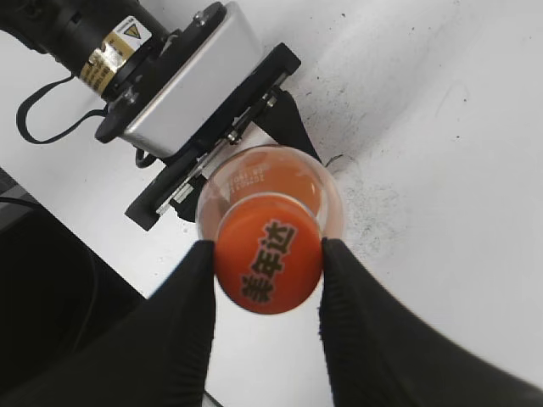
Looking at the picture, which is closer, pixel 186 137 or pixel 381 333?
pixel 381 333

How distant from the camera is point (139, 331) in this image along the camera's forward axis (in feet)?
0.248

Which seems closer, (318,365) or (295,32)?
(295,32)

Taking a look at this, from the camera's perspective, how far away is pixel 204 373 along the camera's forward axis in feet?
0.351

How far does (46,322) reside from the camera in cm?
48.3

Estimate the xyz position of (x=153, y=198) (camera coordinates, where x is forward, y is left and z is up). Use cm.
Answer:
(25.4, 7.4, -0.7)

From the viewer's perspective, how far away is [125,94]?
17.3 centimetres

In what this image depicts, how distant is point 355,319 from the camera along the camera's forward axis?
0.082 m

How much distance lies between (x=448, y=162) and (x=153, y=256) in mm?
252

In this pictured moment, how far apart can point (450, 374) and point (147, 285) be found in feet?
1.070

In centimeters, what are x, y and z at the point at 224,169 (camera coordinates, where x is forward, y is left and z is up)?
(15.7, 1.9, 0.7)

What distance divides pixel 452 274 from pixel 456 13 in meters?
0.204

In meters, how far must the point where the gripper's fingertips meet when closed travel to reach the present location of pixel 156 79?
0.100

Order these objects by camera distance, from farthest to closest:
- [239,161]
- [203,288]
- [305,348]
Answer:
[305,348], [239,161], [203,288]

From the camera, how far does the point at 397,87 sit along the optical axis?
325mm

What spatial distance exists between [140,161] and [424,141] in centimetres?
21.4

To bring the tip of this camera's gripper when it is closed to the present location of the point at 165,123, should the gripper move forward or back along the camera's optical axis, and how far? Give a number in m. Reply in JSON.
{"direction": "forward", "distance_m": 0.050}

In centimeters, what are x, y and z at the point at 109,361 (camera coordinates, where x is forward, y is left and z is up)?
(6.7, 2.6, -2.8)

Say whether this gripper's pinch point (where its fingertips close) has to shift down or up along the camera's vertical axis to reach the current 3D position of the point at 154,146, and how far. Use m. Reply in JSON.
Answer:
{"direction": "up", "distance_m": 0.043}

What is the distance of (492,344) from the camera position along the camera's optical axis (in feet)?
1.136

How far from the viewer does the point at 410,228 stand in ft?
1.110

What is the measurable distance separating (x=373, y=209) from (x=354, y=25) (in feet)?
0.476

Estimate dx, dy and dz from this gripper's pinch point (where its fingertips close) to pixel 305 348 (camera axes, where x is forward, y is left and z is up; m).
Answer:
(0.233, -0.028, -0.110)

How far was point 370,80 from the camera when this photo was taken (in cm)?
32.5

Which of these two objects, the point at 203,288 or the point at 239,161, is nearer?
the point at 203,288

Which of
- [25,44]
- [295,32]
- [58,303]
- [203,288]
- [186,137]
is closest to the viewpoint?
[203,288]

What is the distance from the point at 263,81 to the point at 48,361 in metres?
0.442
